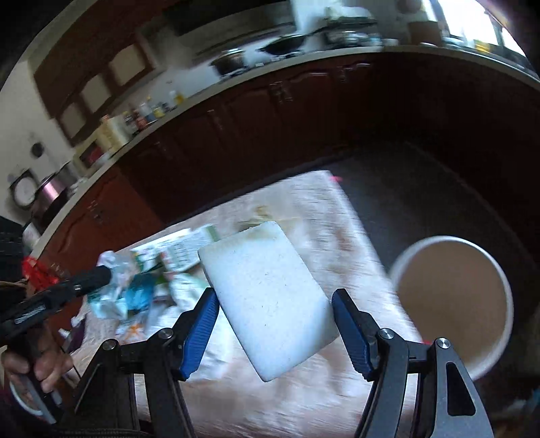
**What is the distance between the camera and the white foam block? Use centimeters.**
10.8

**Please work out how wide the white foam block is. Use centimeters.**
5.3

